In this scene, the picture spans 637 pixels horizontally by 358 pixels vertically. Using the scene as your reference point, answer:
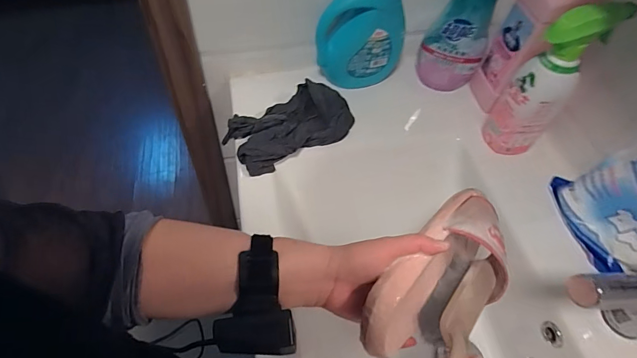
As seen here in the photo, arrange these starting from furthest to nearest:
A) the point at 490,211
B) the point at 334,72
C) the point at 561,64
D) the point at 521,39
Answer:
the point at 334,72, the point at 521,39, the point at 561,64, the point at 490,211

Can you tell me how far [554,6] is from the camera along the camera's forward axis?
0.53 metres

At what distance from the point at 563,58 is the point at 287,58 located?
1.353 feet

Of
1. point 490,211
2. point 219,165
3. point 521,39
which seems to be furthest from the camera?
point 219,165

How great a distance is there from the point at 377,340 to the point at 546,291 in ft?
0.92

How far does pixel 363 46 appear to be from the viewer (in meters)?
0.62

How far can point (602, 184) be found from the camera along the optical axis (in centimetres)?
52.4

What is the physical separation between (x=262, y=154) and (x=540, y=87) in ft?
1.27

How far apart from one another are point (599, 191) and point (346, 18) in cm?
41.8

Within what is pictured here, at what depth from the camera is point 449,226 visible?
404 millimetres

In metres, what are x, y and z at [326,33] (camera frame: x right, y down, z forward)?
(0.010, -0.239, 0.619)

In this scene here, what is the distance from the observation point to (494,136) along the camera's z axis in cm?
62.1

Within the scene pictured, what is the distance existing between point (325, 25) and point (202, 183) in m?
0.52

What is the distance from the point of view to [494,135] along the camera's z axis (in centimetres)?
62.2

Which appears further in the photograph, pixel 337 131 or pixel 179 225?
pixel 337 131

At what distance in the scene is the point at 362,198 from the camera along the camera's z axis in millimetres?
722

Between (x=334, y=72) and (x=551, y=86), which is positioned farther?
(x=334, y=72)

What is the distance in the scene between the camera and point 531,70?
541mm

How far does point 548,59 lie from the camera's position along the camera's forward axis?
0.52m

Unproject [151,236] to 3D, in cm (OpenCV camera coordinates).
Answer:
(-14.5, 5.0, 31.7)

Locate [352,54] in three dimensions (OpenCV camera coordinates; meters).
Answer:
(0.053, -0.207, 0.635)

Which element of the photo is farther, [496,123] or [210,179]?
[210,179]

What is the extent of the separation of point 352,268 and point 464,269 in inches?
5.37
